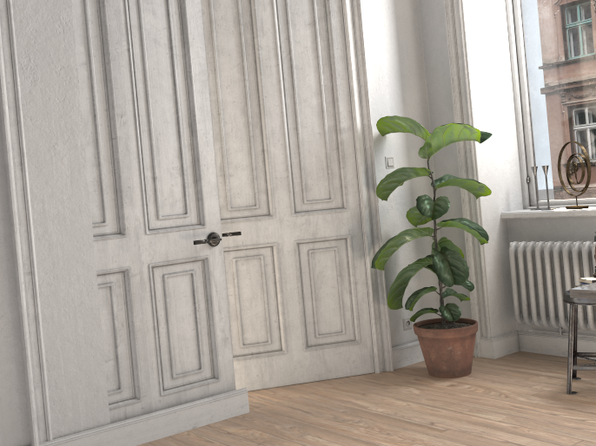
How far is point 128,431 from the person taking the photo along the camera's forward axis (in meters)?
3.86

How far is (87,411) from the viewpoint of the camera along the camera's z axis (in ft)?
12.3

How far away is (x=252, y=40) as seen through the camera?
4.78 meters

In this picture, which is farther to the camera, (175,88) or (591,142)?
(591,142)

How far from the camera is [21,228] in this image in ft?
11.7

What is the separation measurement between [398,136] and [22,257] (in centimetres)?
268

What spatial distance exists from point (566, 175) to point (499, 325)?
1.09m

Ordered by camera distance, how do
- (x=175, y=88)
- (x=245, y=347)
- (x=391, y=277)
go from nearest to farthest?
(x=175, y=88) → (x=245, y=347) → (x=391, y=277)

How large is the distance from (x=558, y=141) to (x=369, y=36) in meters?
1.44

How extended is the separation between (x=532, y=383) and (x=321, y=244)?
58.1 inches

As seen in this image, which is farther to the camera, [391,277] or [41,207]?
[391,277]

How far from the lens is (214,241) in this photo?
418 cm

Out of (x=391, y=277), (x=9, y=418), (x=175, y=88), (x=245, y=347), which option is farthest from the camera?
(x=391, y=277)

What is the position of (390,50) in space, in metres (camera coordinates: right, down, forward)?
(0.62, -1.16, 5.18)

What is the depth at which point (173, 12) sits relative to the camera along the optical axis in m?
4.16

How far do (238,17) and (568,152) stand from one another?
2.34m

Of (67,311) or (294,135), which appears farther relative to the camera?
(294,135)

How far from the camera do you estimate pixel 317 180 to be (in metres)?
4.92

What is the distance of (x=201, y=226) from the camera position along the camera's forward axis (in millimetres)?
4228

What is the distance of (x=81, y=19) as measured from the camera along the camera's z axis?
12.5 feet

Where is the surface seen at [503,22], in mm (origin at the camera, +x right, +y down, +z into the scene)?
(1407, -1377, 5365)

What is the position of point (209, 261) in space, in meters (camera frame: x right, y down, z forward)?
(-0.49, 0.21, 4.25)

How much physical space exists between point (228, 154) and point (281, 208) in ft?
1.57
